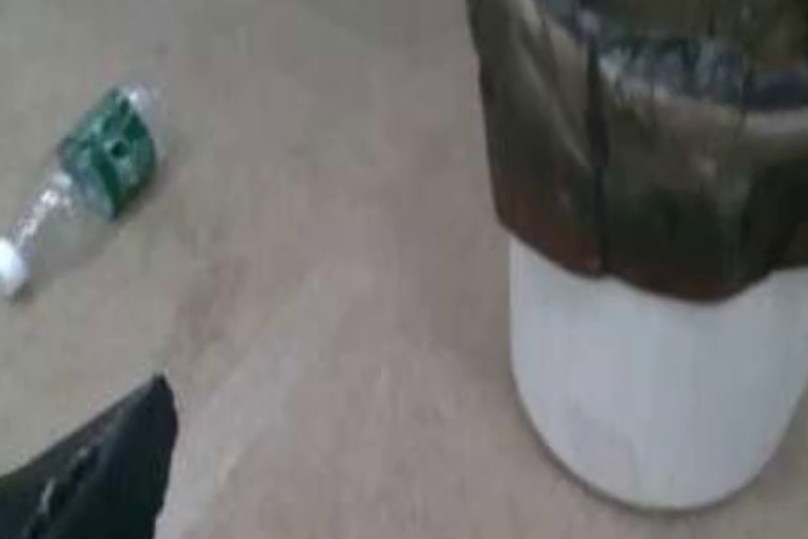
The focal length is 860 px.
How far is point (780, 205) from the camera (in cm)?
38.9
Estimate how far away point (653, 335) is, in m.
0.47
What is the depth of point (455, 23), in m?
0.85
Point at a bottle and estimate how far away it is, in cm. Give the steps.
Pixel: (100, 167)
Endpoints: (4, 289), (159, 93)
Size in the image = sqrt((159 - 4)^2 + (289 - 93)^2) = 250 px
Physical size: about 20.0 cm
Depth = focal length * physical size / size in the image = 860 * 20.0 / 250 = 68.8 cm
